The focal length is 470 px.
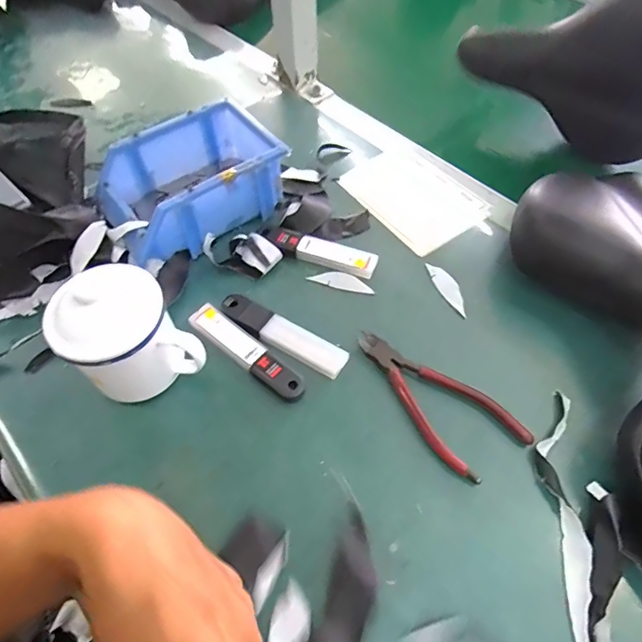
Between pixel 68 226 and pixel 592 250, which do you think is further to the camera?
pixel 68 226

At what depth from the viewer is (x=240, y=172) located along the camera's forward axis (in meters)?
0.453

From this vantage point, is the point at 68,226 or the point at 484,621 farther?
the point at 68,226

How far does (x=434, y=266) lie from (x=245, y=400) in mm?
231

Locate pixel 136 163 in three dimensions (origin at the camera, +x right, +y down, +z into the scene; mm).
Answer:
(-196, -167, 498)

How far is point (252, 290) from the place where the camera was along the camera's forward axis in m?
0.463

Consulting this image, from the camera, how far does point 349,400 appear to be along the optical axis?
15.42 inches

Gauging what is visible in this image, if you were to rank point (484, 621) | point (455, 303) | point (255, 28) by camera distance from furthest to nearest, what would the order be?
1. point (255, 28)
2. point (455, 303)
3. point (484, 621)

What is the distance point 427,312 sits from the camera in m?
0.442

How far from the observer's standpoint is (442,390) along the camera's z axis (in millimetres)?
400

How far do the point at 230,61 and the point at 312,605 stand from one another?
0.857 m

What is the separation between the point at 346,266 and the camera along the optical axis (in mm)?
472

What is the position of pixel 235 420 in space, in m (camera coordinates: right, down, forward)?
(-0.071, 0.082, 0.387)

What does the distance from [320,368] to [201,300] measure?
0.137 meters

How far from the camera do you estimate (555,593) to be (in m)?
0.313

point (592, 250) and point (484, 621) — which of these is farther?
point (592, 250)

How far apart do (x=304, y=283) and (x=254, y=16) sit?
62.2 centimetres

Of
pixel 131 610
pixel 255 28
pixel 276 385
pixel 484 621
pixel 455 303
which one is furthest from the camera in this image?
pixel 255 28

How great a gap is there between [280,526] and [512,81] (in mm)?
523

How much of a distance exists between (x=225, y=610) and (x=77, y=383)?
0.287 meters

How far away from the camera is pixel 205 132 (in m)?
0.527

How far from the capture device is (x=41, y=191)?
52.2 centimetres

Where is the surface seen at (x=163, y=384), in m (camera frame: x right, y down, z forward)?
(-0.134, 0.054, 0.399)
